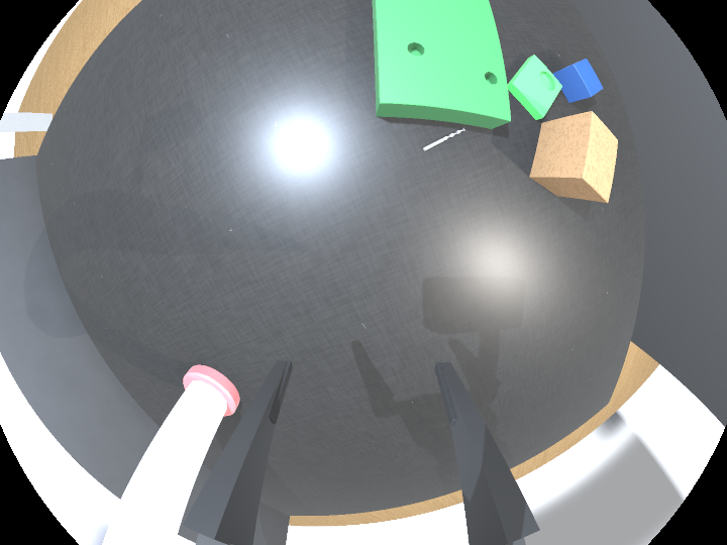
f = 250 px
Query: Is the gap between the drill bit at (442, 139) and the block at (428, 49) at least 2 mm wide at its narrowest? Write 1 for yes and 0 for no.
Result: 1
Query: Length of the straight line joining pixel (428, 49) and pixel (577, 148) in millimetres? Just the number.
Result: 153
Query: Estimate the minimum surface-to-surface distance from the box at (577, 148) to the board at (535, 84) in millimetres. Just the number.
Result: 8
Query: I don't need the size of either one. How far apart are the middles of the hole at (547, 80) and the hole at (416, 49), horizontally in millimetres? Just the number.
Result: 164
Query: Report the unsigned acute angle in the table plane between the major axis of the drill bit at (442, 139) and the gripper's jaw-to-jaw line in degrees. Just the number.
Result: 32
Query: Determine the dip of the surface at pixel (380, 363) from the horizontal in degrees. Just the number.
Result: 0
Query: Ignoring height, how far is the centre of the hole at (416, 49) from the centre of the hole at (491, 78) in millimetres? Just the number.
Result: 69
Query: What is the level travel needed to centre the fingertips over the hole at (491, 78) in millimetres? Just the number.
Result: 230
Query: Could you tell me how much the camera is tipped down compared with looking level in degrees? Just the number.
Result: 71
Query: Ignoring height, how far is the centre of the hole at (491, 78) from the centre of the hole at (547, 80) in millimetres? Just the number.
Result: 102
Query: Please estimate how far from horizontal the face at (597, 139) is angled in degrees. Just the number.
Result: 0
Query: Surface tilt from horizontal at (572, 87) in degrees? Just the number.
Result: 90
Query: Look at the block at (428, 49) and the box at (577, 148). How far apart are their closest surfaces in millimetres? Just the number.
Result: 60
